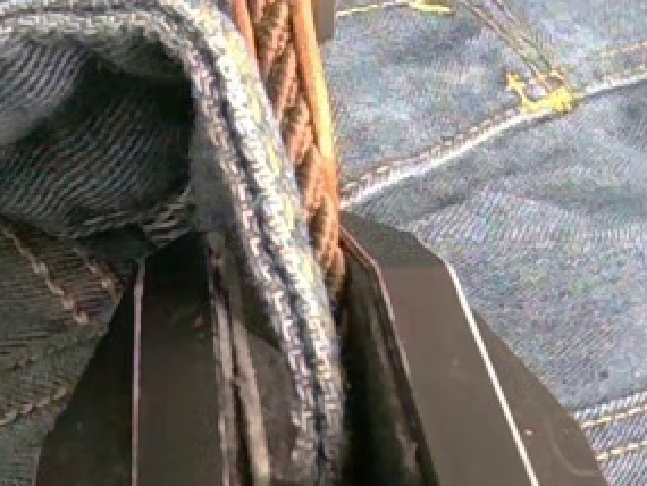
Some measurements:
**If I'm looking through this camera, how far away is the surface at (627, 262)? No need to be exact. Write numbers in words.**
sixteen centimetres

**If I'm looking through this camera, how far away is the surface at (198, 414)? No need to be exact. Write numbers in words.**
six centimetres

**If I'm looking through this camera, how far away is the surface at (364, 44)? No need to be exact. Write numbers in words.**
seventeen centimetres

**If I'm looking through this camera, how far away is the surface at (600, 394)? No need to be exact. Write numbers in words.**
fourteen centimetres

